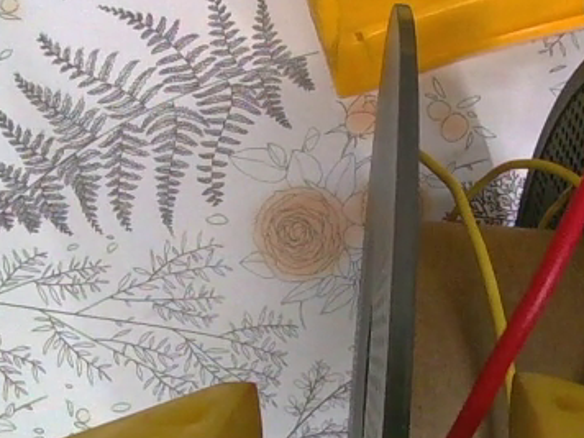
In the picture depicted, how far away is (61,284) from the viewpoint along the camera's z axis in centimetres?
29.0

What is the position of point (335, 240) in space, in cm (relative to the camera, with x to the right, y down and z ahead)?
(1.9, 0.9, 27.7)

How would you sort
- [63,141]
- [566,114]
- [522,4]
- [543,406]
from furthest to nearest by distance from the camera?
[63,141] > [522,4] > [566,114] > [543,406]

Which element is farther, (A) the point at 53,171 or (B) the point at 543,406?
(A) the point at 53,171

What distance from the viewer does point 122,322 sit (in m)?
0.288

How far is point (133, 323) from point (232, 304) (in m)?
0.043

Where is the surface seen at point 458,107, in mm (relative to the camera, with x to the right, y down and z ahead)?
(72, -48, 269)

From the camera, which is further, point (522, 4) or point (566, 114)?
point (522, 4)

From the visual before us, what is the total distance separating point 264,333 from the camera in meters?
0.282

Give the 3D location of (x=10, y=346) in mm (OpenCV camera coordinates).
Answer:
(-119, 54, 293)

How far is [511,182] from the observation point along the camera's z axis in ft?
0.882

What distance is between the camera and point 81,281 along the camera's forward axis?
289mm

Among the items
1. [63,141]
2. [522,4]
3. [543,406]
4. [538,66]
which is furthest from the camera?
[63,141]

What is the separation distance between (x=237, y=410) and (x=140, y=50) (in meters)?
0.227

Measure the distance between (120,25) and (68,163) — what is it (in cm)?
6.4

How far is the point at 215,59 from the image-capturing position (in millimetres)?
279

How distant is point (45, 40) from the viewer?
28.5 centimetres

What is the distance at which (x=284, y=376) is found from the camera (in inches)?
11.11

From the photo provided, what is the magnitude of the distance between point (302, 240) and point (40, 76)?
134 millimetres

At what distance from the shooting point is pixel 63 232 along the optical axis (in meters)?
0.288

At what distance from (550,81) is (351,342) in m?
0.143

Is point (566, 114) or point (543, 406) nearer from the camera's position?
point (543, 406)

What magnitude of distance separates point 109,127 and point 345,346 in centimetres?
13.9
